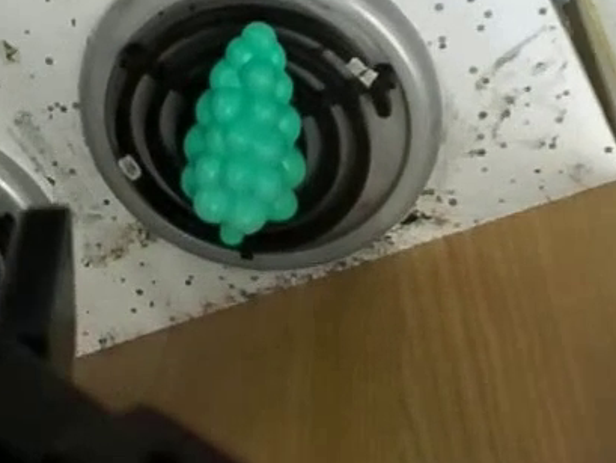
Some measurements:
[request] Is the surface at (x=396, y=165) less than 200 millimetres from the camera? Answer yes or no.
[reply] No
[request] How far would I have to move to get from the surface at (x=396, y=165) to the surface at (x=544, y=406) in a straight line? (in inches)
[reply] Straight line: 4 inches.
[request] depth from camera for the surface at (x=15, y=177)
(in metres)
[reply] Around 0.44 metres.
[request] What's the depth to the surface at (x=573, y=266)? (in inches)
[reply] Estimated at 15 inches.
